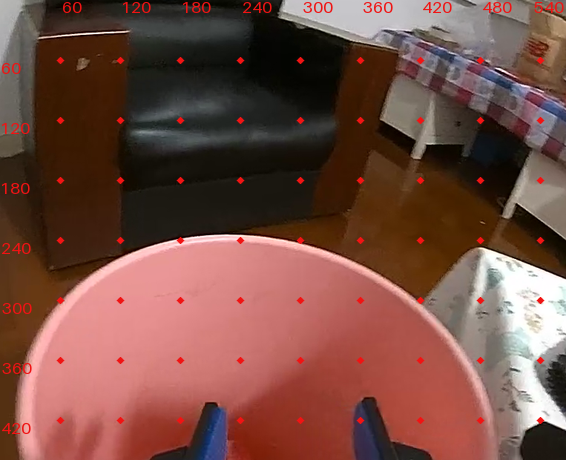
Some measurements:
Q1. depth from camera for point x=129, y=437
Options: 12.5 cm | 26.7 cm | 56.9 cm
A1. 26.7 cm

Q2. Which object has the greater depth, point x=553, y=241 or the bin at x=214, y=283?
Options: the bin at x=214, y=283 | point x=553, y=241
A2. point x=553, y=241

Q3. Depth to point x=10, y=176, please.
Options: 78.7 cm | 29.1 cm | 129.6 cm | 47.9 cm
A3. 129.6 cm

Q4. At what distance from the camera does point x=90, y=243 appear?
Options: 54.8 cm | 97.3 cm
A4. 97.3 cm

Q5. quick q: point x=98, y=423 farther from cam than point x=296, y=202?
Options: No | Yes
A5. No

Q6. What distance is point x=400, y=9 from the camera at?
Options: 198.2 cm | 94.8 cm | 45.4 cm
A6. 198.2 cm

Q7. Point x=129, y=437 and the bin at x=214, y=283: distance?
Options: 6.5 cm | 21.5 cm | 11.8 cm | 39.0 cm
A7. 11.8 cm

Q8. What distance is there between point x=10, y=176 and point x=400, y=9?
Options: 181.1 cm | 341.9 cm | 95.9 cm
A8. 181.1 cm

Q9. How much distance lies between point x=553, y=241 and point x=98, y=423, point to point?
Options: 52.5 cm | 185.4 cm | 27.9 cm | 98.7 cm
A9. 185.4 cm

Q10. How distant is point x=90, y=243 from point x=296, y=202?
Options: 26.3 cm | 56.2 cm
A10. 56.2 cm

